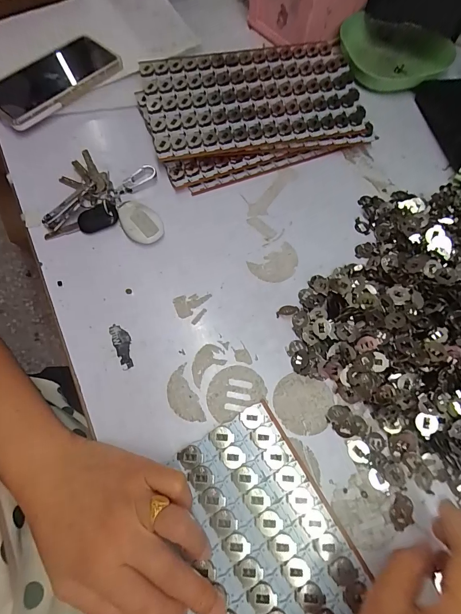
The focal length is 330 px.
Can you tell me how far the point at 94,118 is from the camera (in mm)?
432

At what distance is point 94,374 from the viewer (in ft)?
1.007

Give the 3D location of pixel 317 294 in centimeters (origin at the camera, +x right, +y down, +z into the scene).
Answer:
(8.8, -1.2, 33.8)

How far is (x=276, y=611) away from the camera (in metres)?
0.239

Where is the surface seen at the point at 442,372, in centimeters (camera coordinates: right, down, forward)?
(18.0, 5.5, 28.4)

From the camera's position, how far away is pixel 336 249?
36.0cm

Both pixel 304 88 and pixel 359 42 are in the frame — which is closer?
pixel 304 88

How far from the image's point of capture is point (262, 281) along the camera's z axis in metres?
0.347

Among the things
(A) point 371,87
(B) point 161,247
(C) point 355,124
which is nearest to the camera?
(B) point 161,247

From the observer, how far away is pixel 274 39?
0.462 meters

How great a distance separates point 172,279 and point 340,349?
0.177 metres

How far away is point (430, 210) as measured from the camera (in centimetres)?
38.4

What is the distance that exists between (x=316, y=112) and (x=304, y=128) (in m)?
0.030

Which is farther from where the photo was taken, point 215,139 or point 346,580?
point 215,139

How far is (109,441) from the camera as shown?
278 millimetres

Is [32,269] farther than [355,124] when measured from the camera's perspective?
Yes

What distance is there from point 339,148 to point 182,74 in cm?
21.5

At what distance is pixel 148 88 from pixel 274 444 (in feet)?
1.377

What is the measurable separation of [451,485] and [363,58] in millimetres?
536

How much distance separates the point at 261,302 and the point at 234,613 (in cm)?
24.5

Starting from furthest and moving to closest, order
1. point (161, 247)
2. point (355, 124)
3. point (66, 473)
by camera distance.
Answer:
point (355, 124) → point (161, 247) → point (66, 473)

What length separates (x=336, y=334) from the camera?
30.8 cm

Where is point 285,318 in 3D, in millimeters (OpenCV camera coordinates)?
(54, 11, 330)
